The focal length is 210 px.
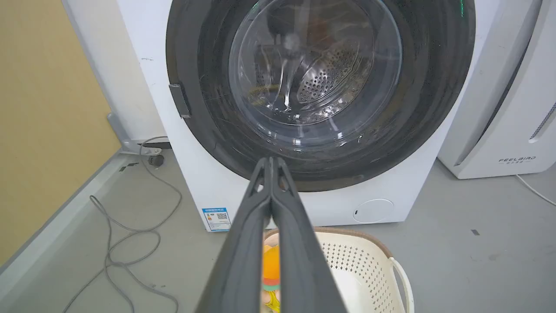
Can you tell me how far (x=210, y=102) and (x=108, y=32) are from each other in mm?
765

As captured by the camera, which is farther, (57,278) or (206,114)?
(57,278)

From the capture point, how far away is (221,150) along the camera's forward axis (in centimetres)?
44.4

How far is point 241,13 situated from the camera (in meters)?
0.330

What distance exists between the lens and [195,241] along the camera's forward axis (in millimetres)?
685

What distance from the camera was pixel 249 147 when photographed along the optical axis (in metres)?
0.453

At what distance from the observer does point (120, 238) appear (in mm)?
716

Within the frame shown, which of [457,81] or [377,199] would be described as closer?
[457,81]

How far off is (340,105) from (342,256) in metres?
0.377

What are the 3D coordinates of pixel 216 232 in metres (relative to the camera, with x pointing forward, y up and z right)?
(0.704, -0.274, -0.197)

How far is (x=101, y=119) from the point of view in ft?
3.019

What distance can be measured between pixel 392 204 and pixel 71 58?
4.042 feet

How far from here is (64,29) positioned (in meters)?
0.736

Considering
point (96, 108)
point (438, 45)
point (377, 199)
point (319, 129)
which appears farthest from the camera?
point (96, 108)

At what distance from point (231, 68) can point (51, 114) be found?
782mm

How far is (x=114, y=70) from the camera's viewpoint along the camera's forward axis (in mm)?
891

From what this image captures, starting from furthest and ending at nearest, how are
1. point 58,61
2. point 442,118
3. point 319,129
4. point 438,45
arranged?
point 58,61
point 319,129
point 442,118
point 438,45

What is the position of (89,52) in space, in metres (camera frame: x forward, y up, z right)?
(0.841, 0.405, -0.767)

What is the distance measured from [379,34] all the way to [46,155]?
1.058m

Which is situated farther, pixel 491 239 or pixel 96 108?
pixel 96 108

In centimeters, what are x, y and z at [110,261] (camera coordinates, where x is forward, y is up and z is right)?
(65.0, -35.2, -52.1)

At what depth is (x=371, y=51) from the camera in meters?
0.387

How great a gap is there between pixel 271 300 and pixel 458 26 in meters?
0.595
